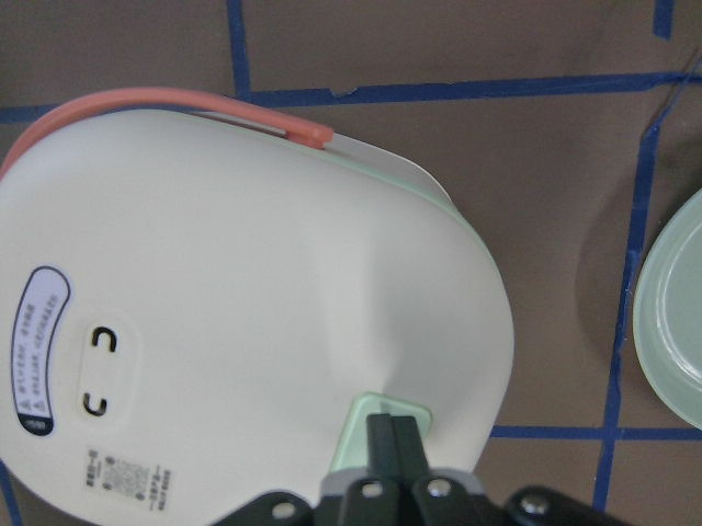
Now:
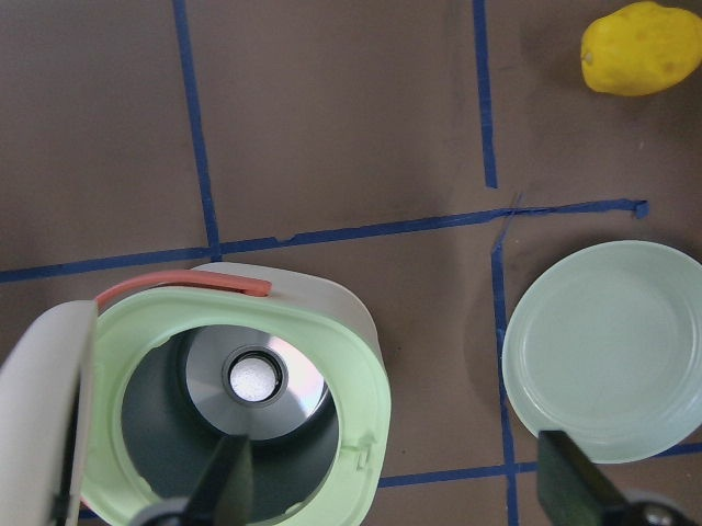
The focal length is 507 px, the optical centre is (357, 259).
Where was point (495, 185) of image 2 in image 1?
[667, 33]
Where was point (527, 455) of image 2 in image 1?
[635, 419]
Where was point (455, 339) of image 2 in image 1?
[567, 258]
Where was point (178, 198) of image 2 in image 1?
[196, 21]
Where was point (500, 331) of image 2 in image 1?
[633, 254]
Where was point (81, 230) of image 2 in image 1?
[64, 60]
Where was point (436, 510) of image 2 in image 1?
[503, 471]
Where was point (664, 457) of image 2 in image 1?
out of view
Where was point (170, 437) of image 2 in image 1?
hidden
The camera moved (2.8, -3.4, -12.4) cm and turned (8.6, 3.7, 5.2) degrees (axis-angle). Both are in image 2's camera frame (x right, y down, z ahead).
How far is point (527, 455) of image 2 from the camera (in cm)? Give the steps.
Match in image 1: (635, 419)
Lens distortion: small
Without the rotation = (635, 419) rotated by (-8.6, -3.7, -5.2) degrees = (625, 474)
Parallax in x = 625 - 527 = 98 px
Pixels from centre = 625 - 357 = 268 px
Depth = (focal length * move right - pixels from centre * move ahead) / parallax = (507 * 2.8 - 268 * (-12.4)) / 98 = (1419.6 - (-3323.2)) / 98 = 4742.8 / 98 = 48.4 cm
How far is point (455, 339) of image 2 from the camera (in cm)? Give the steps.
Match in image 1: (567, 258)
Lens distortion: small
Without the rotation = (567, 258) rotated by (-8.6, -3.7, -5.2) degrees = (534, 316)
Parallax in x = 534 - 455 = 79 px
Pixels from centre = 534 - 357 = 177 px
Depth = (focal length * move right - pixels from centre * move ahead) / parallax = (507 * 2.8 - 177 * (-12.4)) / 79 = (1419.6 - (-2194.8)) / 79 = 3614.4 / 79 = 45.8 cm
